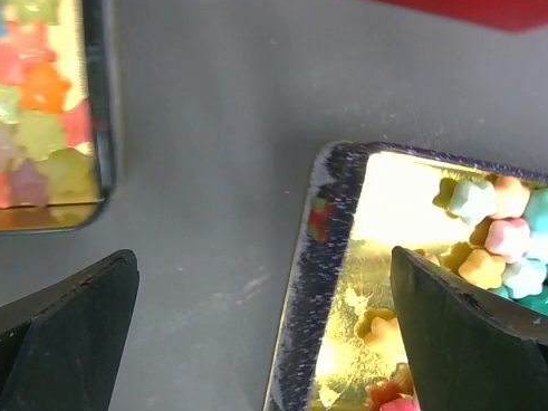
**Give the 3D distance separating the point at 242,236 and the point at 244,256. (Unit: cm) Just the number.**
1

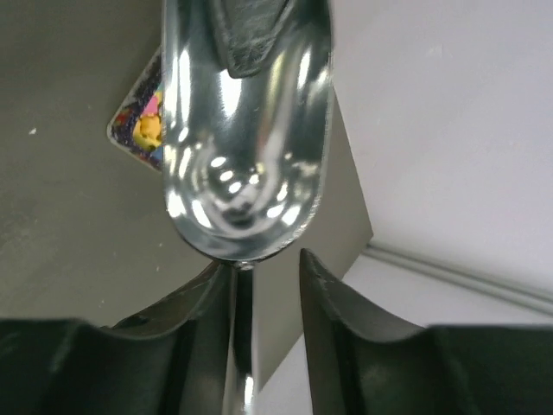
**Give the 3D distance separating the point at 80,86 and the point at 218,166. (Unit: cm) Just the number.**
27

